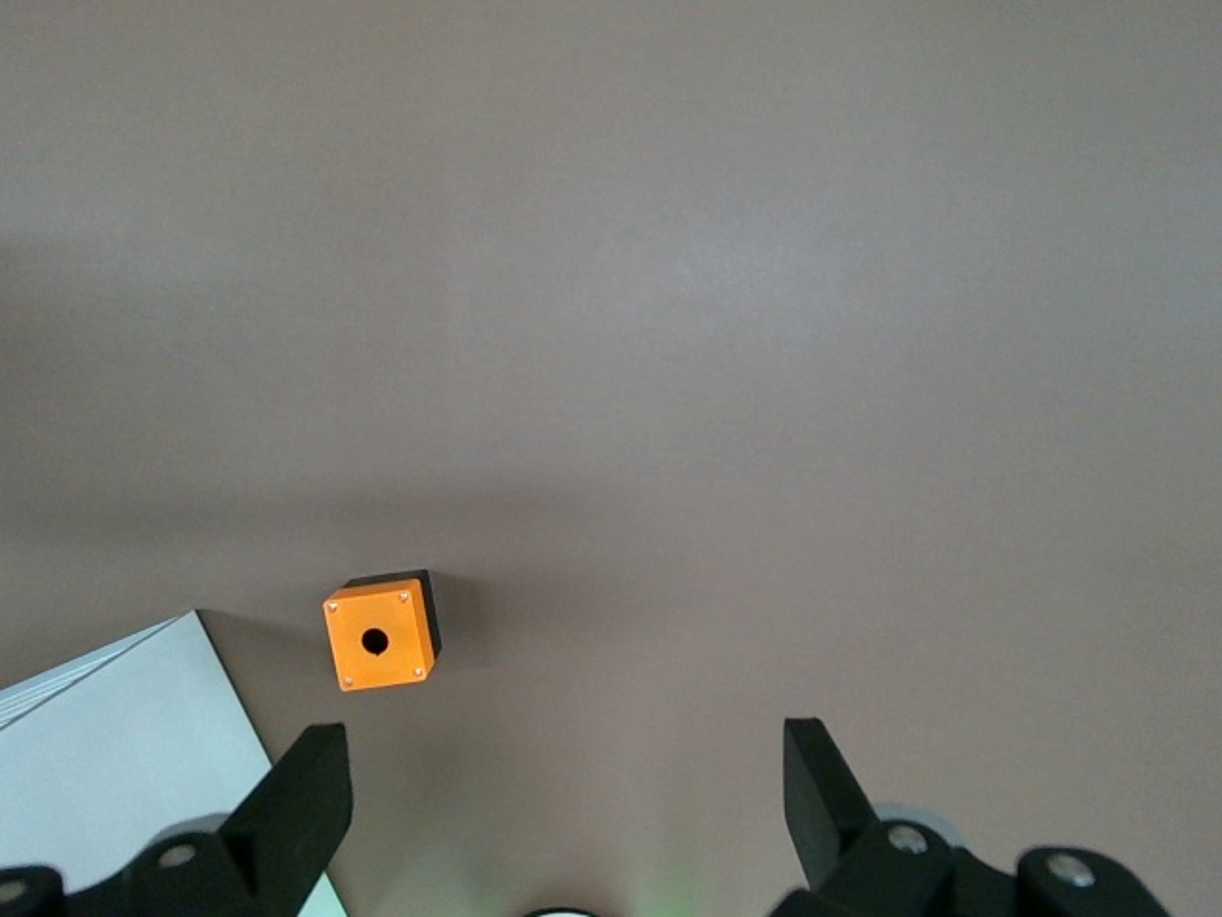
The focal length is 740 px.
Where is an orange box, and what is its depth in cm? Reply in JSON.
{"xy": [384, 635], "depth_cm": 60.5}
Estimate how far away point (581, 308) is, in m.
0.621
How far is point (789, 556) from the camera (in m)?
0.653
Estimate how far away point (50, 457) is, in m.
0.632
